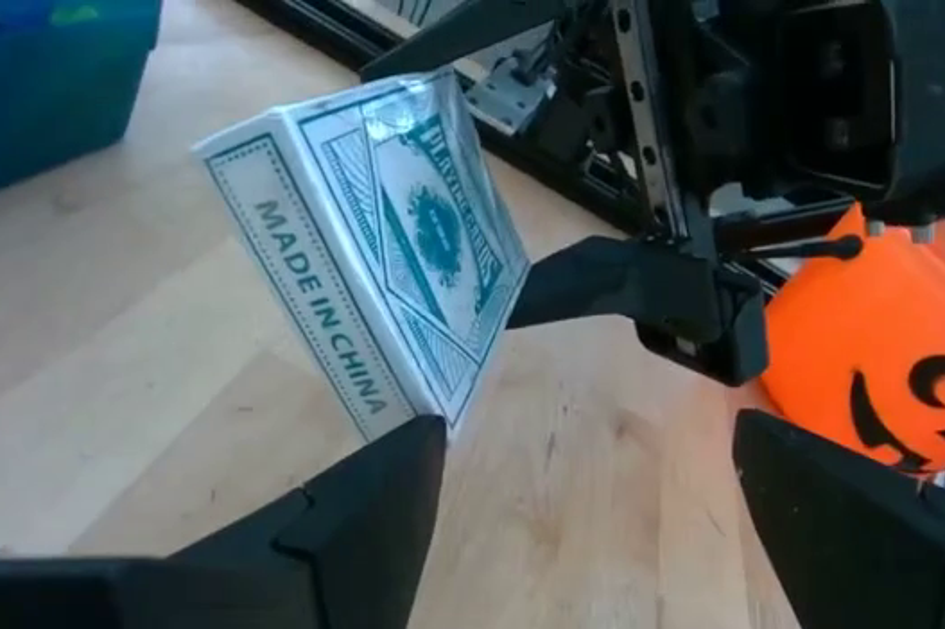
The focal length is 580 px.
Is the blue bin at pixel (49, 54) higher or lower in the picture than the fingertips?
Higher.

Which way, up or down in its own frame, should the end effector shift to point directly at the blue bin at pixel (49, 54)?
Up.

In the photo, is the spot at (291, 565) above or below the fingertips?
Below.

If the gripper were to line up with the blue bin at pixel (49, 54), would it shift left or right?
Left.

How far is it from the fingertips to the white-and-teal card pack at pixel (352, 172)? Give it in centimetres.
6.3 cm.

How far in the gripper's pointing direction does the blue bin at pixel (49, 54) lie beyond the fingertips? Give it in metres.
0.122 m.

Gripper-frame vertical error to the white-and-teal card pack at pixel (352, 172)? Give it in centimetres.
Up 4.6 cm.

